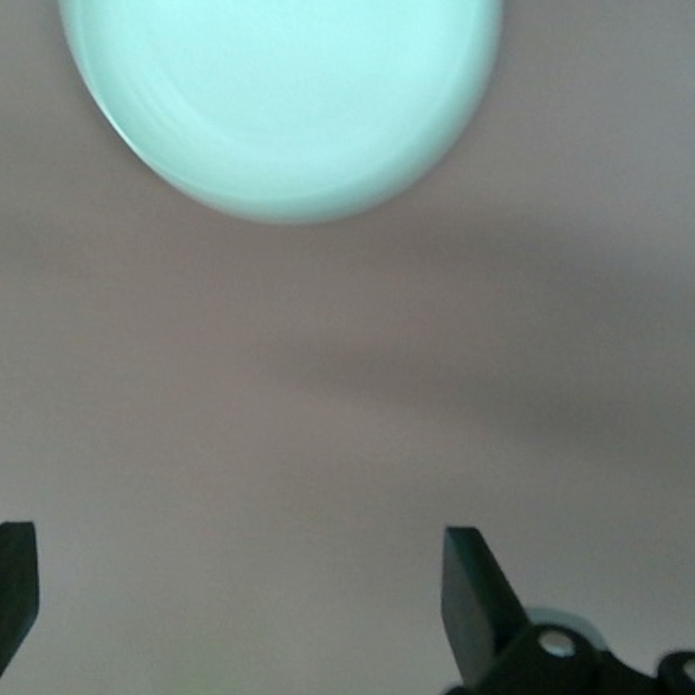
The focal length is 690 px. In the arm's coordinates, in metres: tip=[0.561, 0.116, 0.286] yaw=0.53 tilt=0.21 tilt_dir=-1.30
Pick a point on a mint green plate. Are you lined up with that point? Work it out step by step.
Mint green plate: at (278, 31)
Where the gripper would land: (294, 246)
Offset right in the picture: about -0.007 m
Offset up in the picture: about 0.125 m
Picture right, in the arm's axes = (cos(yaw), sin(yaw)) = (cos(0.53), sin(0.53)) = (0.863, 0.506)
Picture up, in the arm's axes = (-sin(yaw), cos(yaw)) = (-0.506, 0.863)
Move = offset right * picture right + offset up * picture up = -0.007 * (0.863, 0.506) + 0.125 * (-0.506, 0.863) = (-0.069, 0.104) m
Goal = tip + move = (0.561, 0.116) + (-0.069, 0.104) = (0.492, 0.220) m
Distance to move = sqrt((-0.069)^2 + 0.104^2) = 0.125 m
Lined up (within 0.02 m)? 0.125 >= 0.02, so no
